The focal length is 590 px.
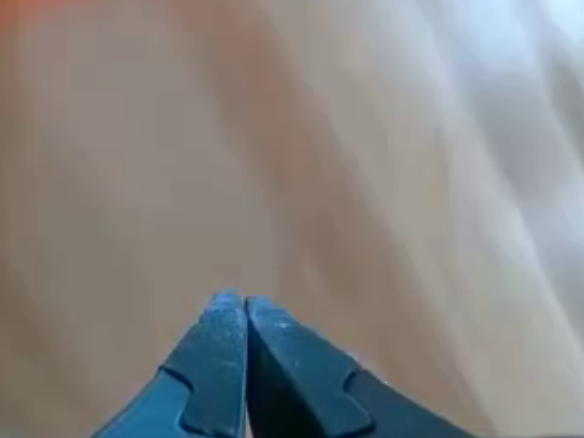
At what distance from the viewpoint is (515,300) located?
0.26 meters

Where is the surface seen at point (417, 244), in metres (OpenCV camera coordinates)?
(0.045, 0.009, 0.229)

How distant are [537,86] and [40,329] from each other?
21.8 cm

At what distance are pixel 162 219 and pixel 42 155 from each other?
39 mm

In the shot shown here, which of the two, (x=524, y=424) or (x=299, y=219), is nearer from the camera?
(x=299, y=219)

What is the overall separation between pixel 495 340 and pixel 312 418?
0.678 feet

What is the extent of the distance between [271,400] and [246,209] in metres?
0.11

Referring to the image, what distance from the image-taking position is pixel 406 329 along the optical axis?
228mm

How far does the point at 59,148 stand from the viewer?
0.15 m

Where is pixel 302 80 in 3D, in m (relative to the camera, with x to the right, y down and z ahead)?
(0.003, -0.045, 0.198)

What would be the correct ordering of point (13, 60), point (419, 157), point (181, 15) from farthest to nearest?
point (419, 157), point (181, 15), point (13, 60)

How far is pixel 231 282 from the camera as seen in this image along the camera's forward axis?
0.610 feet

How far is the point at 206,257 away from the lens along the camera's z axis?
180mm

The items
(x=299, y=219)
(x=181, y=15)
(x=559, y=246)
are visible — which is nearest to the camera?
(x=181, y=15)

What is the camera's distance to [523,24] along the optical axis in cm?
25.6

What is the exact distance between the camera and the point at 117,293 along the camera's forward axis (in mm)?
165

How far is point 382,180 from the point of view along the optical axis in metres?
0.22

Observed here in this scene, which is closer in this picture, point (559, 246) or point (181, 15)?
point (181, 15)

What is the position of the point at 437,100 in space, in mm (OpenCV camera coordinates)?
(53, -44, 232)

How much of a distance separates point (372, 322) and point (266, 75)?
94 millimetres

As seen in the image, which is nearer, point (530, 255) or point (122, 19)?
point (122, 19)

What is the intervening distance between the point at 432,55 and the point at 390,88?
2.4 cm

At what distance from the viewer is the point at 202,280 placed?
180 millimetres
